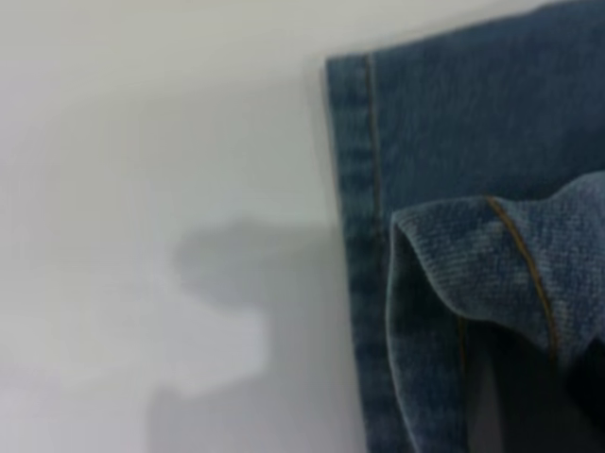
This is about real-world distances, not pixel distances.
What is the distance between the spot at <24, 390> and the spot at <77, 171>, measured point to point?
83 millimetres.
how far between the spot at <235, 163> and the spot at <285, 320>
65 millimetres.
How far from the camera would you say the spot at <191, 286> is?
220 millimetres.
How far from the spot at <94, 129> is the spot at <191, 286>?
73 millimetres.
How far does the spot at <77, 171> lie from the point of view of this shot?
225 millimetres.
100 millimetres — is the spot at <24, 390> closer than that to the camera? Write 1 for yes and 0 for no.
0
